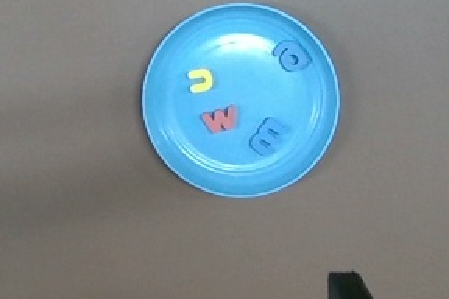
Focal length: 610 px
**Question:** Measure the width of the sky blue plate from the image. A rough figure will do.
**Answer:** about 20 cm

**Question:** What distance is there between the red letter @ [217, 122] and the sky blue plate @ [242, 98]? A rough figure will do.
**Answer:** about 4 cm

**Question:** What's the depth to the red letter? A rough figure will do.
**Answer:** about 63 cm

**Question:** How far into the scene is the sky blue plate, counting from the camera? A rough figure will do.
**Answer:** about 63 cm

